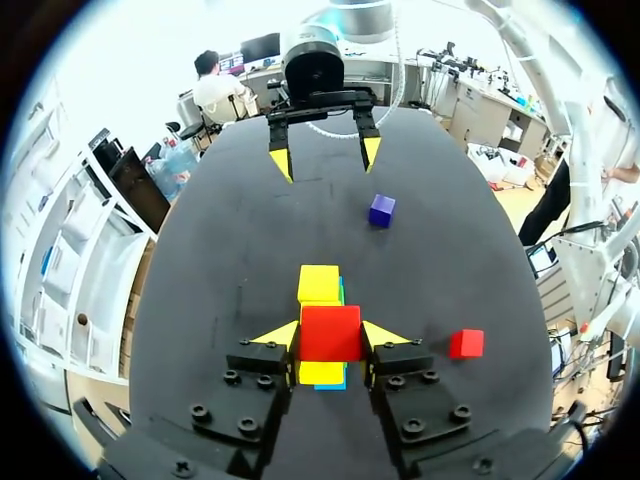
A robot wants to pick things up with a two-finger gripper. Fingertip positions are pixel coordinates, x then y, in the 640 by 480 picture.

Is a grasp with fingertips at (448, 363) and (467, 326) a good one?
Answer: Yes

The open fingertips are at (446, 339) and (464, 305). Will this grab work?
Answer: No

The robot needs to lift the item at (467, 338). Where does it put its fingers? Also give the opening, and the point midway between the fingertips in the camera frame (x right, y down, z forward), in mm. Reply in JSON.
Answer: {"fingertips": [[448, 315], [477, 372]], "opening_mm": 88, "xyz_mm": [160, 120, 192]}

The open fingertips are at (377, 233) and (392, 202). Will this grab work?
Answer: Yes

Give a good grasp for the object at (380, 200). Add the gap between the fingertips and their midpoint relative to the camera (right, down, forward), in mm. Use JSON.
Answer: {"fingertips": [[365, 209], [397, 220]], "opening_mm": 51, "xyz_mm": [76, -44, 302]}

